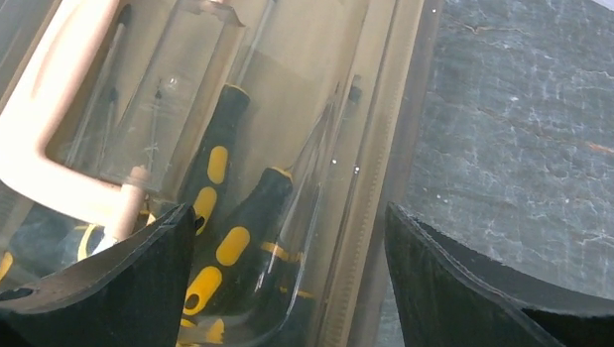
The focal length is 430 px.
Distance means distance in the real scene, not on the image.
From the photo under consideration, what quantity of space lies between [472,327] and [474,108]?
0.374 metres

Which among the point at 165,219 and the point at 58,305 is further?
the point at 165,219

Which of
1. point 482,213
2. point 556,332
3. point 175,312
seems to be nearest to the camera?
point 556,332

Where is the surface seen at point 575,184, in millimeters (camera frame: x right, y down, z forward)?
(249, 11, 403)

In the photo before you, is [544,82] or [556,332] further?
[544,82]

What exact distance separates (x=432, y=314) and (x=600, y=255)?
372 millimetres

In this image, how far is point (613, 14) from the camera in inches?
18.30

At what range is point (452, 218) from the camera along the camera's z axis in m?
0.381

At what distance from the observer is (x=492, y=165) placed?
40.0 centimetres

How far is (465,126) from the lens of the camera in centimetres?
40.8

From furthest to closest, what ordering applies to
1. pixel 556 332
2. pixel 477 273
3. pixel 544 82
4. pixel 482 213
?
pixel 544 82, pixel 482 213, pixel 477 273, pixel 556 332

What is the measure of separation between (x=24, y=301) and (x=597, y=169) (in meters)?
0.469

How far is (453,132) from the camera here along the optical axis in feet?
1.329

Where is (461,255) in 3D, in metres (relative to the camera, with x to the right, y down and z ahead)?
(0.035, 0.019, 0.099)

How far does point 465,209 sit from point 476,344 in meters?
0.329

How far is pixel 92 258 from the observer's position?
9.4 centimetres

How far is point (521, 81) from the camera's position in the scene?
428 mm

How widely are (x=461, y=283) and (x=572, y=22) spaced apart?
0.487 m

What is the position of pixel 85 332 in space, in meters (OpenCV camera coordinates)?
(-0.037, 0.027, 0.071)

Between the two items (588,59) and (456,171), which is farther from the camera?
(588,59)

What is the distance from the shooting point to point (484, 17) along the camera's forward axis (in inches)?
17.55

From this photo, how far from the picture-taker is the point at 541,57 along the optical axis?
43.9cm

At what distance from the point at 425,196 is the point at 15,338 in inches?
14.18
